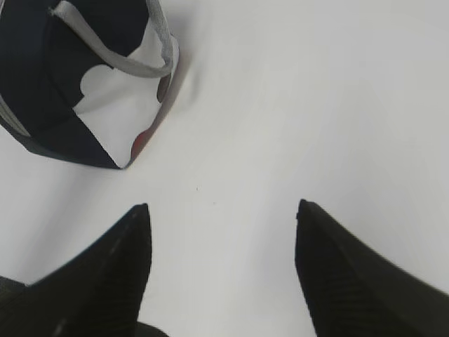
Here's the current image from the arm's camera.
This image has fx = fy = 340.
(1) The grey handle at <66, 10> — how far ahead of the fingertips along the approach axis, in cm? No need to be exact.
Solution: 21 cm
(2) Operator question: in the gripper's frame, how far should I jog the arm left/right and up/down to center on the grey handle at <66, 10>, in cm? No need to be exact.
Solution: Left by 12 cm, then up by 6 cm
